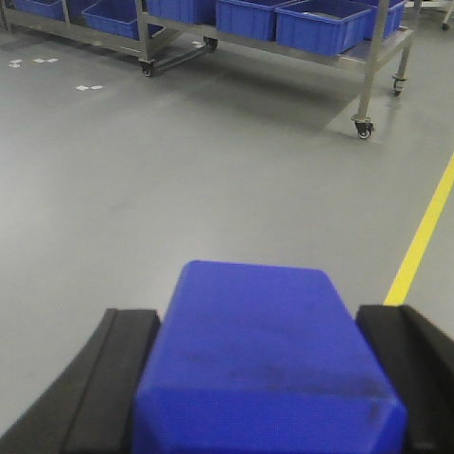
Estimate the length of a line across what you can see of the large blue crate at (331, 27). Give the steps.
True span ≈ 45.5 cm
Opposite edges: (277, 27), (365, 27)
Span in pixels = 365 − 277 = 88 px
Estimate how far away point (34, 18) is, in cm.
325.6
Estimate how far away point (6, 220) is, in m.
1.75
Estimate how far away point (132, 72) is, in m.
2.97
